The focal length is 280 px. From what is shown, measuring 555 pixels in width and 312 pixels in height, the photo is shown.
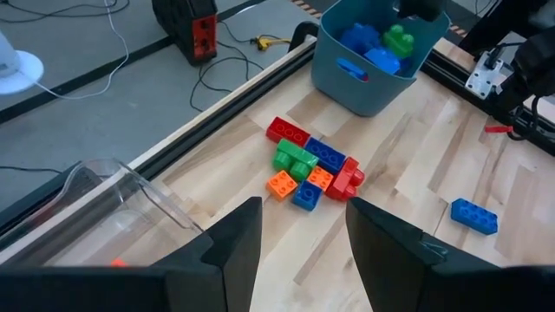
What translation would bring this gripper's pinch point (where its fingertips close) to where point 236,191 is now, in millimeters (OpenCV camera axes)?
(-72, 27, 290)

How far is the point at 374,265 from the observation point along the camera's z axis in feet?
0.268

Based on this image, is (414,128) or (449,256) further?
(414,128)

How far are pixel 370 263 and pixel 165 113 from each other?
1511 millimetres

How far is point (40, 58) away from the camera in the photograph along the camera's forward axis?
145.5 cm

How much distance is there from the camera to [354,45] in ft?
1.773

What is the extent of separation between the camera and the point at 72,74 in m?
1.445

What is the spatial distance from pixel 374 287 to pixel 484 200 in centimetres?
51.3

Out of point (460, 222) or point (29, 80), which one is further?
point (29, 80)

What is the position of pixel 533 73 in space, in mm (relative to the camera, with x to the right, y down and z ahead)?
(461, -155, 505)

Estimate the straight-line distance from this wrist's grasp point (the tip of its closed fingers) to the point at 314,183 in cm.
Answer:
30.1

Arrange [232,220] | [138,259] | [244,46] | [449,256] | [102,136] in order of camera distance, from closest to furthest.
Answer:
1. [449,256]
2. [232,220]
3. [138,259]
4. [102,136]
5. [244,46]

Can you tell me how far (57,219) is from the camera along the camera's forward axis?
319mm

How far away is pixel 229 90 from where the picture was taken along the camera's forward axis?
1.597 m

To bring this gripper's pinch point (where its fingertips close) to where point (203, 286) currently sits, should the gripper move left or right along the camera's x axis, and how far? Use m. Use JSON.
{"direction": "left", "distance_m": 0.024}

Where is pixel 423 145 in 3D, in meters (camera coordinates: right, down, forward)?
(0.266, -0.025, 0.518)

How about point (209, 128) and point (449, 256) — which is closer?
point (449, 256)

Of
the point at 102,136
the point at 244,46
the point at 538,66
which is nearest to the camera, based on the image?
the point at 538,66

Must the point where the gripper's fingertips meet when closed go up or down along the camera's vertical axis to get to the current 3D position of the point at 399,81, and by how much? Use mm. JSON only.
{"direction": "up", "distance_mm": 136}

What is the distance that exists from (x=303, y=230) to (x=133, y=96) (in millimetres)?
1391

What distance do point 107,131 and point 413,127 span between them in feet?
4.375

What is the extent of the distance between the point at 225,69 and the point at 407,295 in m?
1.745

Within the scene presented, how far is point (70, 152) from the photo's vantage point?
1.233m

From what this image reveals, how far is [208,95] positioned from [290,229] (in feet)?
4.308

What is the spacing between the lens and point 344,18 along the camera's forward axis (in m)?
0.542

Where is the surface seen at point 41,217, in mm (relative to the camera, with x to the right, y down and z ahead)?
(-271, 67, 315)

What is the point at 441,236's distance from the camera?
0.428 m
